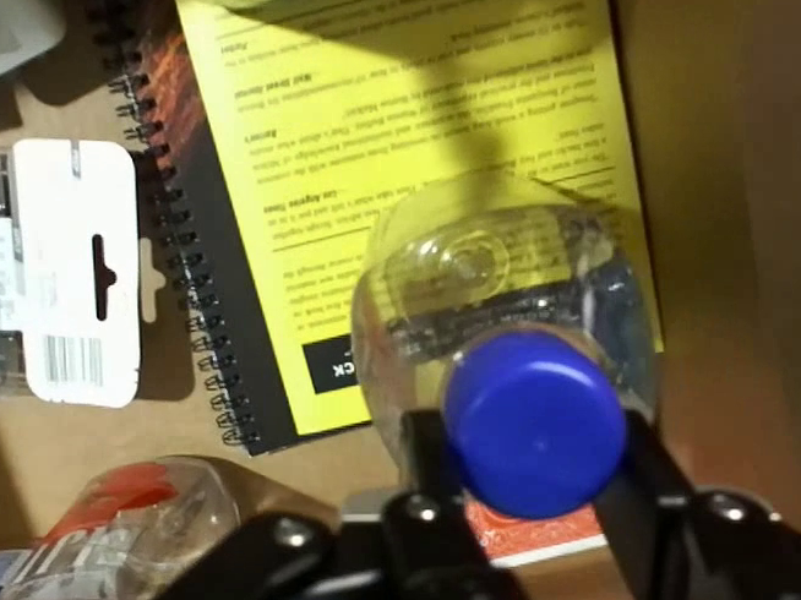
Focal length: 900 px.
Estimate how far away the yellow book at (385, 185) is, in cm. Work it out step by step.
Real span ≈ 17.1 cm
Opposite edges: (171, 228), (629, 138)
Span in the image = √((629 − 171)² + (228 − 138)²) = 467 px
Distance = focal length × real span / span in the image = 900 × 17.1 / 467 = 33.0 cm
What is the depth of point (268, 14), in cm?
29.6
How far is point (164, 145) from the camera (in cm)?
33.8
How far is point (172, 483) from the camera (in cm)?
35.0
